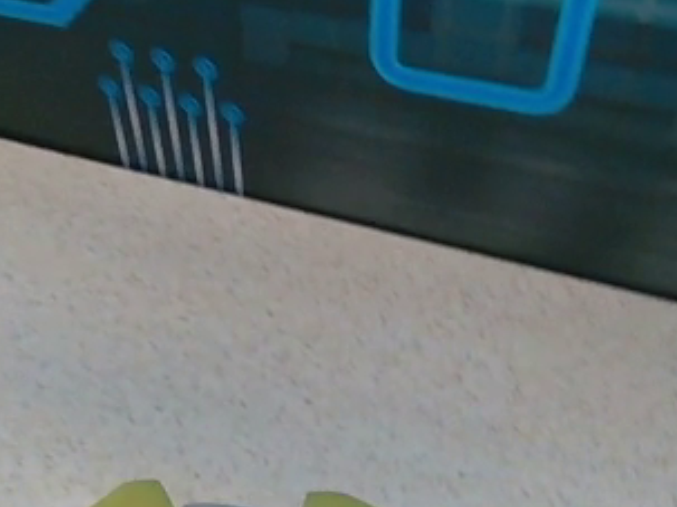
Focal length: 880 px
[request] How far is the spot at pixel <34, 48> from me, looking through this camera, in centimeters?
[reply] That's 69.5 cm.
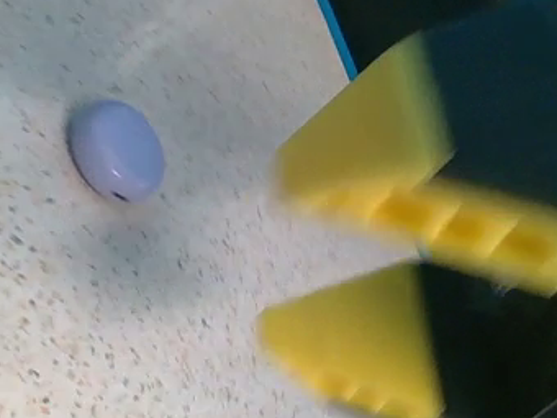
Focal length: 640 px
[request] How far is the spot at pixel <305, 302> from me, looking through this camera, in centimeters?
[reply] That's 21.9 cm.
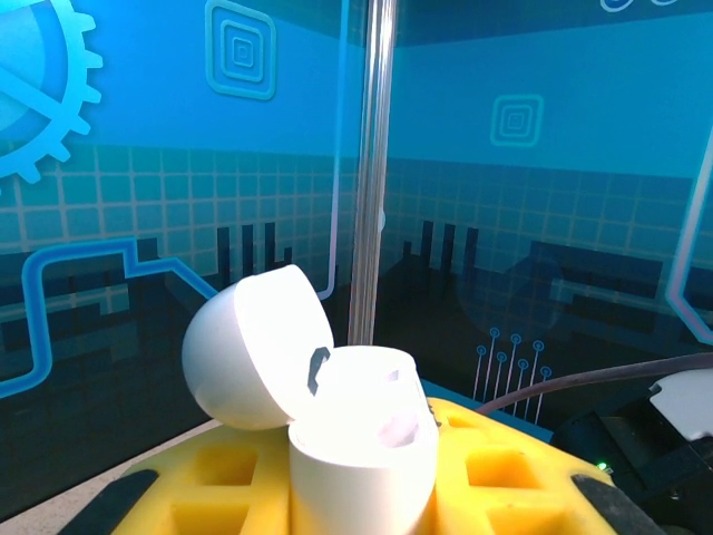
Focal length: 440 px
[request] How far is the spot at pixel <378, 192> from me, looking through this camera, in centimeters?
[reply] That's 82.3 cm.
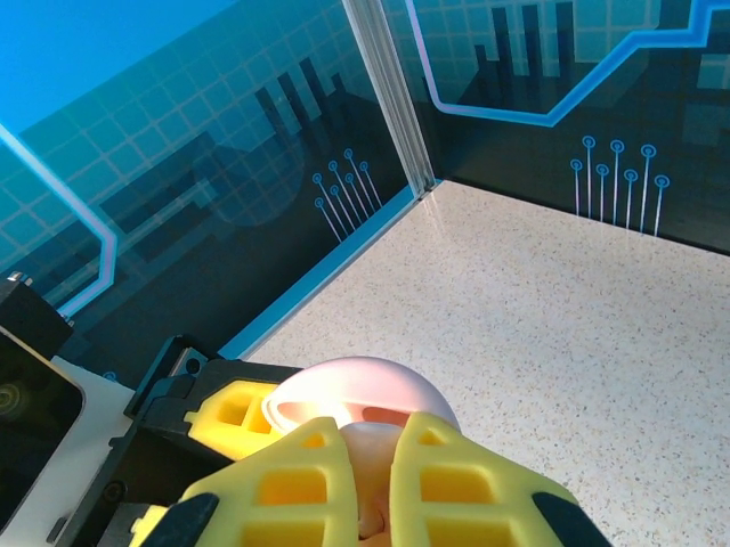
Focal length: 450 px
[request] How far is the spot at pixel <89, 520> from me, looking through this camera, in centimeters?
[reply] That's 12.2 cm.
